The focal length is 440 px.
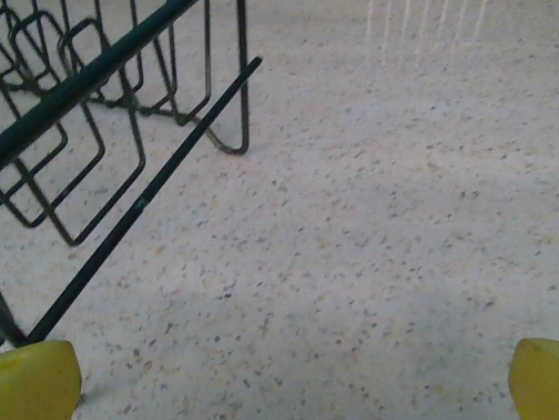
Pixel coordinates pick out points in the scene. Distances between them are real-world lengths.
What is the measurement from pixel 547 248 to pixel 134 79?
28.7 cm

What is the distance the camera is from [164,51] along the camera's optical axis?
0.347 metres

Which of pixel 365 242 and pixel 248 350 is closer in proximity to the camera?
pixel 248 350

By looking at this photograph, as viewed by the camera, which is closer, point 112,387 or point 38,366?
point 38,366

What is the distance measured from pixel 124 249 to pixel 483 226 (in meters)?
0.176

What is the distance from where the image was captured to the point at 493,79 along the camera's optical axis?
29.4 cm

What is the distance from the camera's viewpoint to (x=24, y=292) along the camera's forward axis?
20.1 cm

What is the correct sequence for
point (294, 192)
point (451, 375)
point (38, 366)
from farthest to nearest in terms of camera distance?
point (294, 192), point (451, 375), point (38, 366)

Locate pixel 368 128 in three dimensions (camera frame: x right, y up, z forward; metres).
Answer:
(0.055, 0.050, 0.266)

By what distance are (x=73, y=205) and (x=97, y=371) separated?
101 millimetres

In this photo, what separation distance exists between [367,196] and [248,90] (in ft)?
0.414

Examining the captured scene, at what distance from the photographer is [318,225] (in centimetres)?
21.7

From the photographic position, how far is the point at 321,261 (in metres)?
0.202

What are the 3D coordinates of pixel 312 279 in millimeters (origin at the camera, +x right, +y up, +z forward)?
(15, -31, 196)

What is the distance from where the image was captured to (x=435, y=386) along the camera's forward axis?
0.529 ft

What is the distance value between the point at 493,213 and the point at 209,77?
197 millimetres

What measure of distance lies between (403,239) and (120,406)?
0.459 feet

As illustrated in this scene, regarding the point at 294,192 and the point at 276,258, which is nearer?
the point at 276,258

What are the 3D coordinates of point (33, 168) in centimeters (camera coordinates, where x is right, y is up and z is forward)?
(-14.5, 2.5, 25.7)

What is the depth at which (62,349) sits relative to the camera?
9.0 cm

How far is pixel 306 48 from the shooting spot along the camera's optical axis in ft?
1.109

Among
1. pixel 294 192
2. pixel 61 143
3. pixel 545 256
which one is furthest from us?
pixel 61 143

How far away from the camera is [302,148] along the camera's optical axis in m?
0.257
